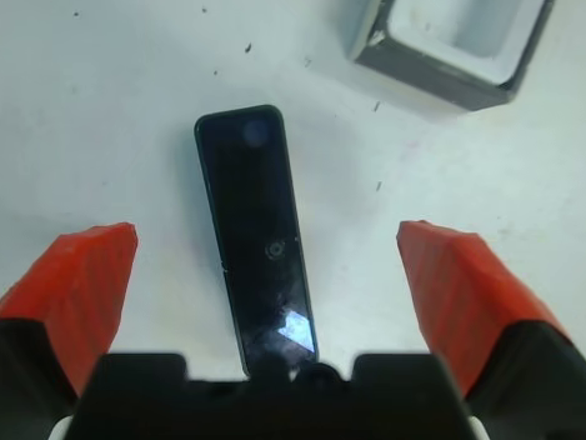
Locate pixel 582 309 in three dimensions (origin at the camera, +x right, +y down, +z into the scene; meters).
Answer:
(0.120, 0.038, 0.160)

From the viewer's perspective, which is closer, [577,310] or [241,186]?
[241,186]

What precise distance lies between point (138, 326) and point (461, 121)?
13.8 cm

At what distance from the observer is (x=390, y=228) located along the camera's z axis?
14.2 cm

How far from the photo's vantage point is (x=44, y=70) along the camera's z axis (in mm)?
118

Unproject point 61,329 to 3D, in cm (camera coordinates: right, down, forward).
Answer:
(-4.8, 2.3, 7.2)

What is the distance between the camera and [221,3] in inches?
4.89

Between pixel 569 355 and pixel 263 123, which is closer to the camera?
pixel 569 355

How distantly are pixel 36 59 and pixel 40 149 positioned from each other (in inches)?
1.07

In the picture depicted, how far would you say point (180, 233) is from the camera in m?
0.13

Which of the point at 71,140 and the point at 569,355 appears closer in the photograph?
the point at 569,355

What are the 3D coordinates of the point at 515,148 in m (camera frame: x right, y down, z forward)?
(0.080, -0.025, 0.146)

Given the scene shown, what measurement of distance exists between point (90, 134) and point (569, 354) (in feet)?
0.45

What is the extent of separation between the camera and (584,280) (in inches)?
6.22

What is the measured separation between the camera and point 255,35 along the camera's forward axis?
127 mm

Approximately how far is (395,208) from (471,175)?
0.099 feet

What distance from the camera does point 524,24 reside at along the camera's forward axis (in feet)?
0.39

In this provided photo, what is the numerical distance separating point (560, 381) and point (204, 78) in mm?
122

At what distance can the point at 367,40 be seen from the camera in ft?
0.38

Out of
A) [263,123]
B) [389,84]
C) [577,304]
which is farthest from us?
[577,304]

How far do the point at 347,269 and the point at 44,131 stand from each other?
114 mm

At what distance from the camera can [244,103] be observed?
0.422 feet

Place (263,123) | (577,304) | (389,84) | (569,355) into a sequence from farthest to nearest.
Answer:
(577,304)
(389,84)
(263,123)
(569,355)
